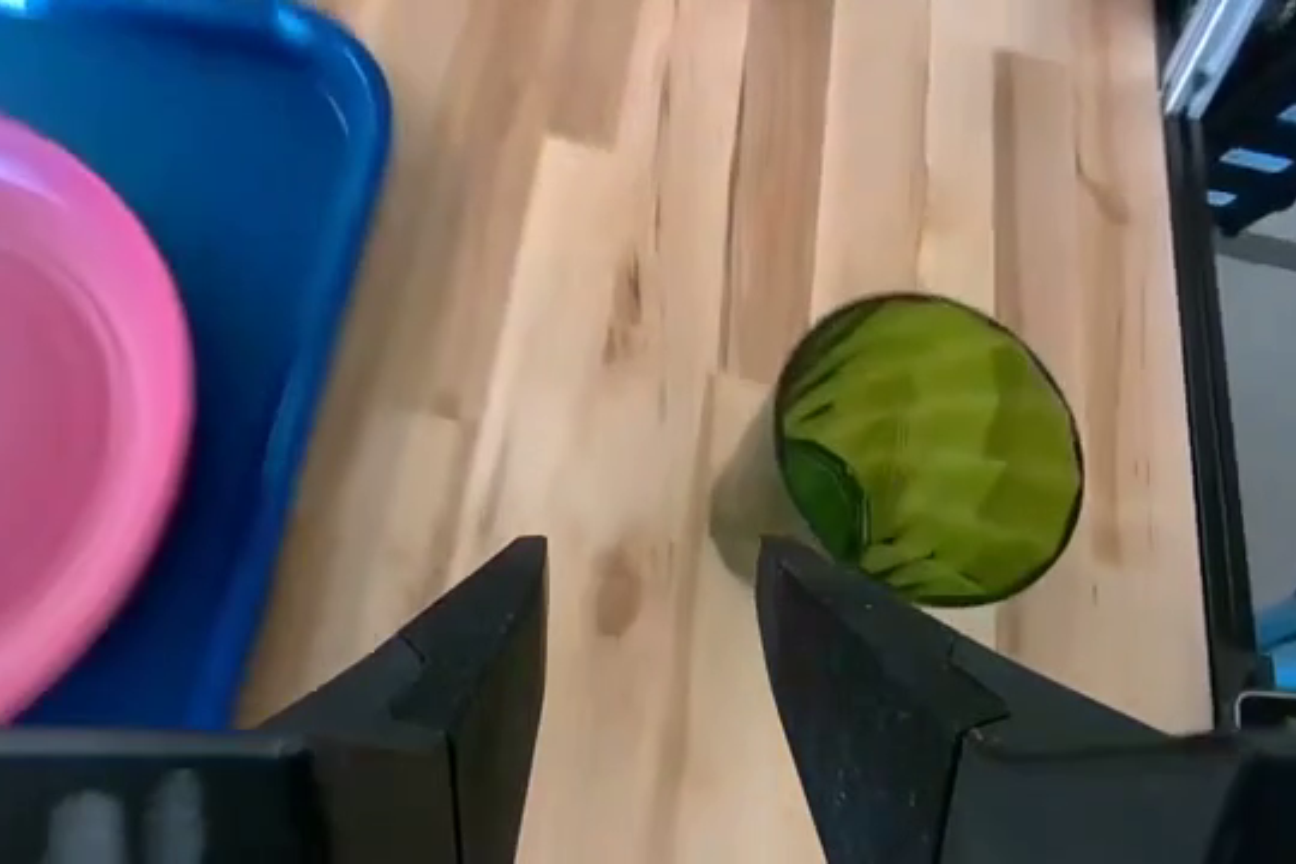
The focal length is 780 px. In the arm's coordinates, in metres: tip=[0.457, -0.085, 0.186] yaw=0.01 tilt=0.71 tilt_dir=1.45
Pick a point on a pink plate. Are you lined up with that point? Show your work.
Pink plate: pixel (6, 349)
Going straight down, the gripper lands at: (562, 668)
Error right in the picture ≈ -0.214 m
Error up in the picture ≈ 0.113 m
Picture right, in the arm's axes = (cos(yaw), sin(yaw)) = (cos(0.01), sin(0.01)) = (1.000, 0.010)
Picture up, in the arm's axes = (-sin(yaw), cos(yaw)) = (-0.010, 1.000)
Move = error right × picture right + error up × picture up = -0.214 × (1.000, 0.010) + 0.113 × (-0.010, 1.000) = (-0.215, 0.111) m
Target = tip + move = (0.457, -0.085) + (-0.215, 0.111) = (0.242, 0.026) m
Distance to move = √((-0.215)² + 0.111²) = 0.242 m
Lined up (within 0.02 m)? 0.242 ≥ 0.02, so no
